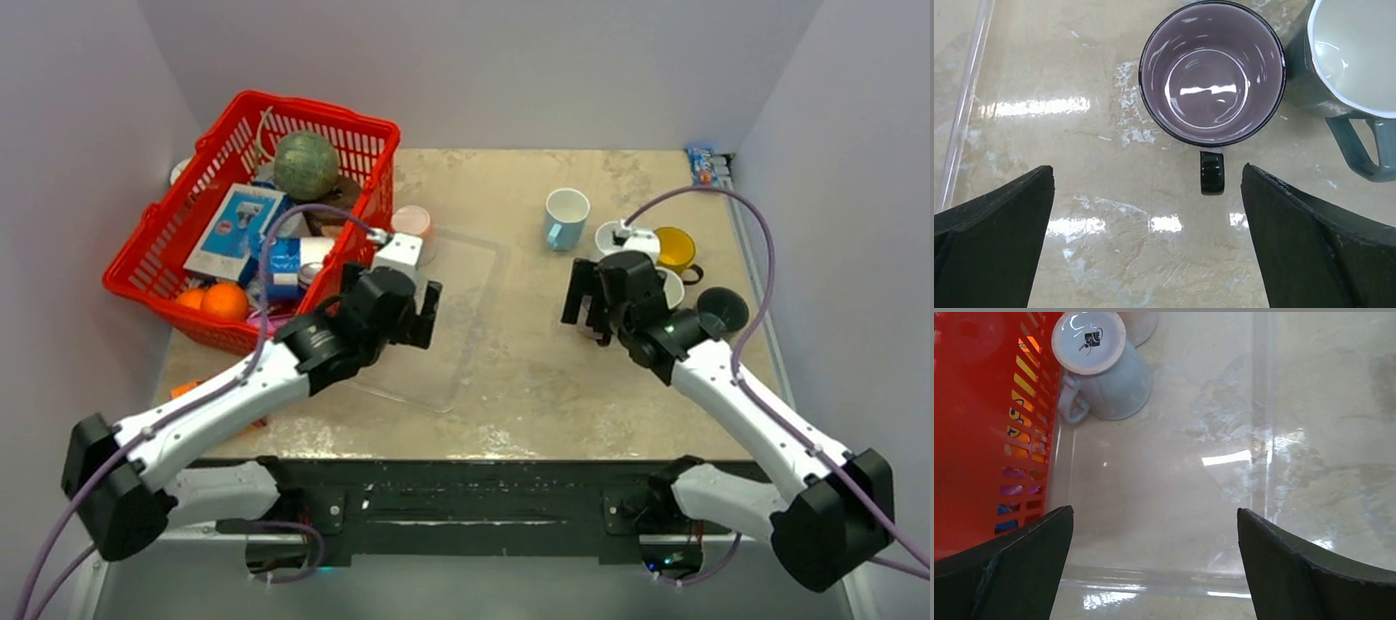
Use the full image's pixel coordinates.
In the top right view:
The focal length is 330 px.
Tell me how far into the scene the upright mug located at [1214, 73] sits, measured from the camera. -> 10.9 in
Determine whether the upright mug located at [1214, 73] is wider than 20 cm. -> nope
